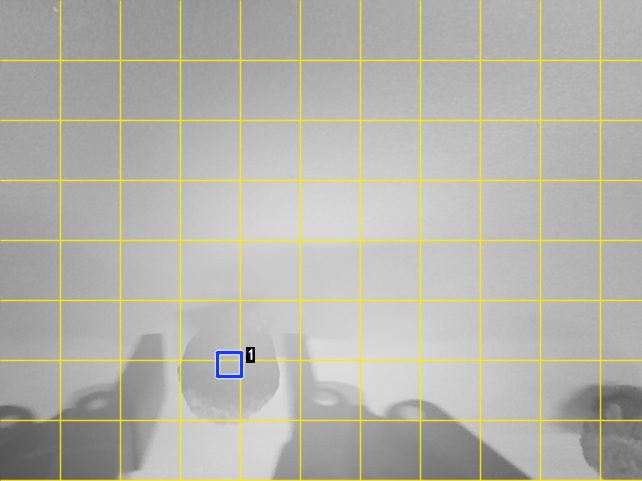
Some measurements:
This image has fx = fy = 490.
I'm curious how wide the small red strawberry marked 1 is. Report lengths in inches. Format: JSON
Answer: {"result_in": 1.2}
